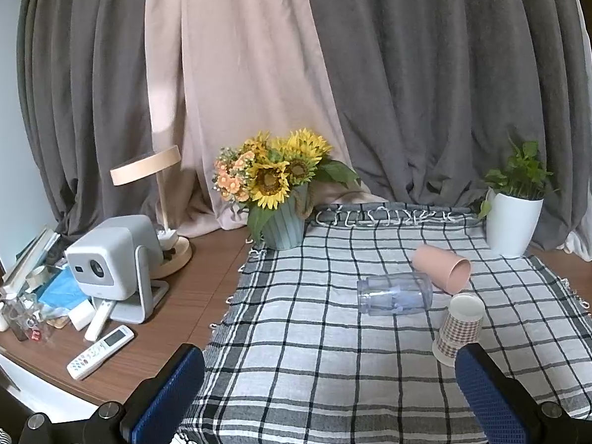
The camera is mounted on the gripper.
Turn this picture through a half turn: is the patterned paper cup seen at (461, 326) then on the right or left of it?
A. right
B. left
B
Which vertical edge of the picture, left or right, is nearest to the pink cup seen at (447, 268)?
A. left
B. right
B
